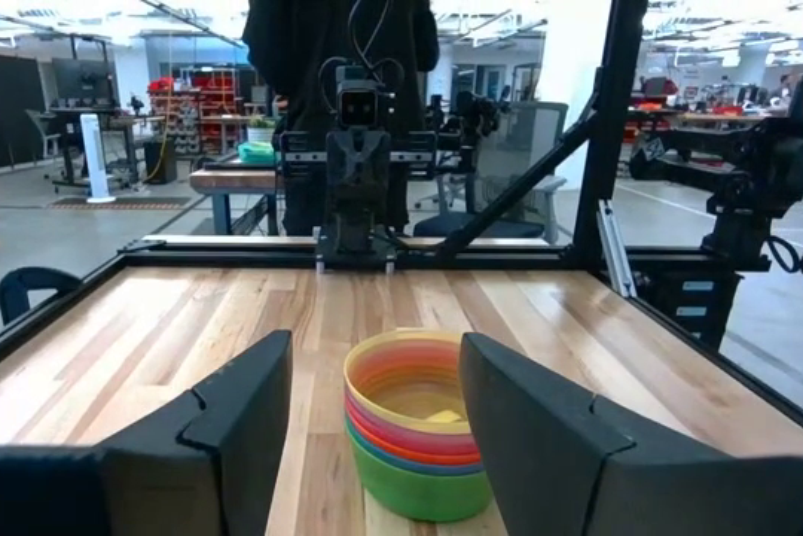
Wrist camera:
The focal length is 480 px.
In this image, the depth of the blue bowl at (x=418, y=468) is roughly 293 mm.
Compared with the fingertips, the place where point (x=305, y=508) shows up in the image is lower.
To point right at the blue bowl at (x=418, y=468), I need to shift 37 mm to the right and 157 mm down.
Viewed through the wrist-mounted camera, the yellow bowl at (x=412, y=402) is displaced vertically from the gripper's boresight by 169 mm down.
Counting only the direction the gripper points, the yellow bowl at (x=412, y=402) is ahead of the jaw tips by 222 mm.
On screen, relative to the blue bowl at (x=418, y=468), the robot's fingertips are higher.
